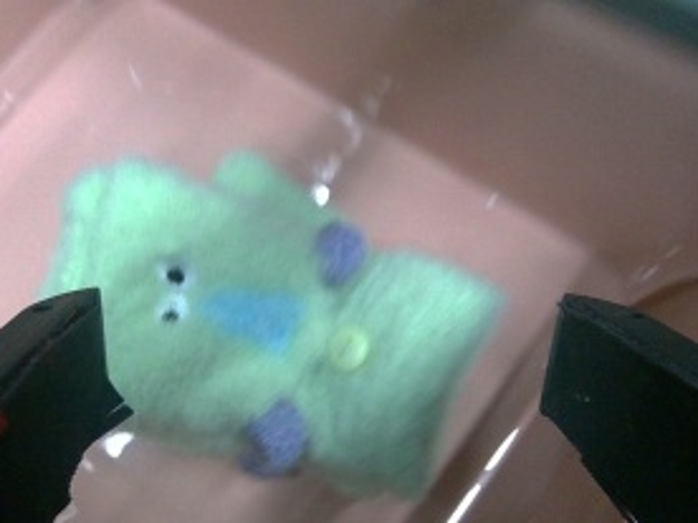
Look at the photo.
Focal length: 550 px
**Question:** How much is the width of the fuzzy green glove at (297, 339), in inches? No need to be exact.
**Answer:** I'd put it at 4 in.

